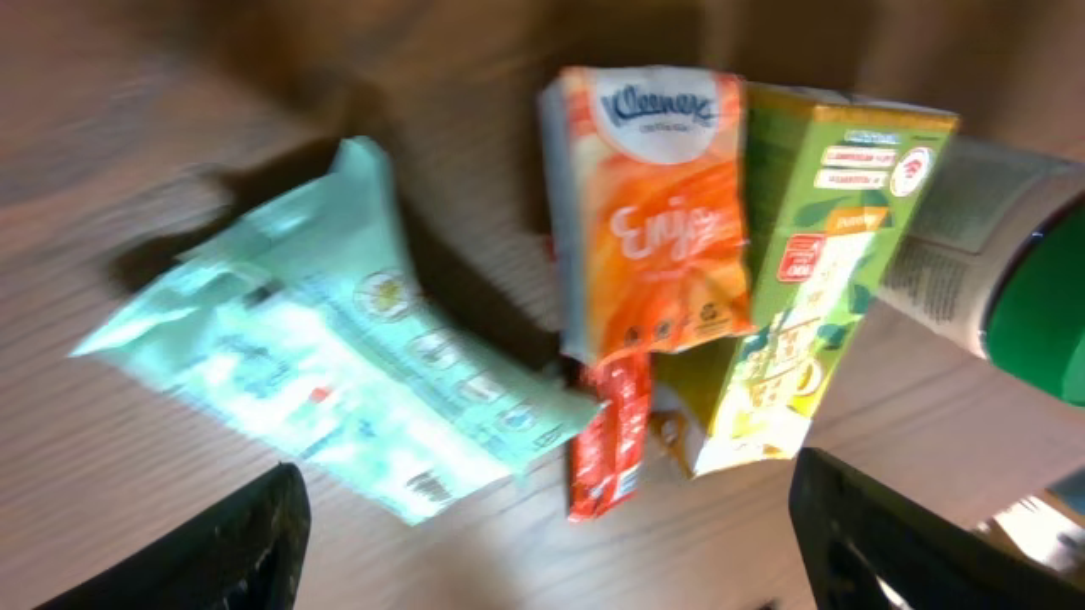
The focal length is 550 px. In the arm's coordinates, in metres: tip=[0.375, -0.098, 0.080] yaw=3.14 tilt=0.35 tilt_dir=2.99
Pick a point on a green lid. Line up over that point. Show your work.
Green lid: at (1038, 316)
Going straight down, the gripper lands at: (462, 340)
Error right in the picture ≈ 0.154 m
Error up in the picture ≈ 0.001 m
Picture right, in the arm's axes = (cos(yaw), sin(yaw)) = (cos(3.14), sin(3.14)) = (-1.000, 0.002)
Picture up, in the arm's axes = (-sin(yaw), cos(yaw)) = (-0.002, -1.000)
Move = error right × picture right + error up × picture up = 0.154 × (-1.000, 0.002) + 0.001 × (-0.002, -1.000) = (-0.154, -0.001) m
New position = tip + move = (0.375, -0.098) + (-0.154, -0.001) = (0.221, -0.099) m
Distance to move = √((-0.154)² + (-0.001)²) = 0.154 m
Lined up before moving (within 0.02 m)? 0.154 ≥ 0.02, so no
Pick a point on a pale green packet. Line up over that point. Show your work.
Pale green packet: at (283, 331)
Going straight down, the gripper lands at: (462, 340)
Error right in the picture ≈ -0.043 m
Error up in the picture ≈ 0.005 m
Picture right, in the arm's axes = (cos(yaw), sin(yaw)) = (cos(3.14), sin(3.14)) = (-1.000, 0.002)
Picture up, in the arm's axes = (-sin(yaw), cos(yaw)) = (-0.002, -1.000)
Move = error right × picture right + error up × picture up = -0.043 × (-1.000, 0.002) + 0.005 × (-0.002, -1.000) = (0.043, -0.005) m
New position = tip + move = (0.375, -0.098) + (0.043, -0.005) = (0.418, -0.103) m
Distance to move = √(0.043² + (-0.005)²) = 0.043 m
Lined up before moving (within 0.02 m)? 0.043 ≥ 0.02, so no
